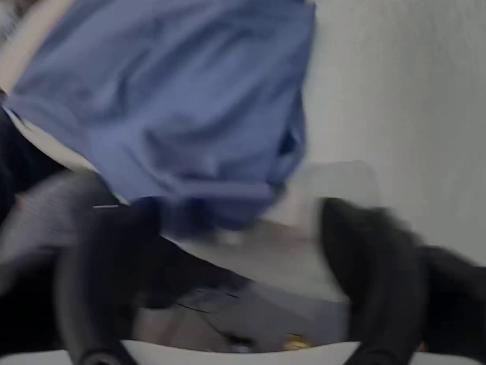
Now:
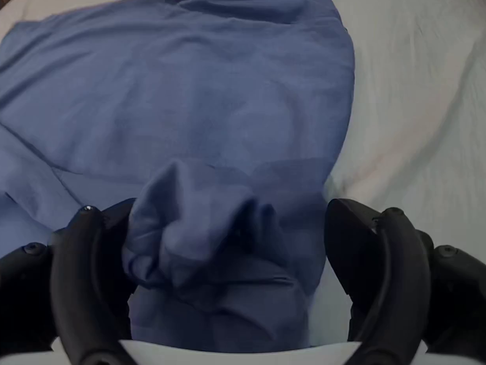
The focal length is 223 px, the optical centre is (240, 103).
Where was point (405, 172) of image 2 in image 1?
out of view
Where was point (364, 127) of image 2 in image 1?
out of view
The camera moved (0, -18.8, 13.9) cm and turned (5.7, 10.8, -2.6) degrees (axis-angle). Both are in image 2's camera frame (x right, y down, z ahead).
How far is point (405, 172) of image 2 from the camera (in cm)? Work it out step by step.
Match in image 1: out of view, so can't triangulate
Depth by eye ≈ 12.6 cm
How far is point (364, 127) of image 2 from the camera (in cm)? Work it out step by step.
Match in image 1: out of view, so can't triangulate
Depth by eye ≈ 14.9 cm
